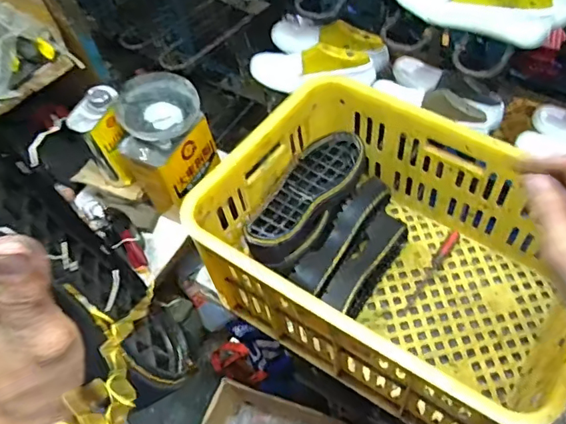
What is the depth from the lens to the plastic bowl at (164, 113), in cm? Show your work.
Opposite edges: (115, 109), (201, 109)
Physical span parallel to the image plane: about 17.1 cm
Span in pixels = 201 - 115 = 86 px
Focal length: about 500 px
Distance from the camera = focal length * physical span / span in pixels = 500 * 17.1 / 86 = 99.4 cm
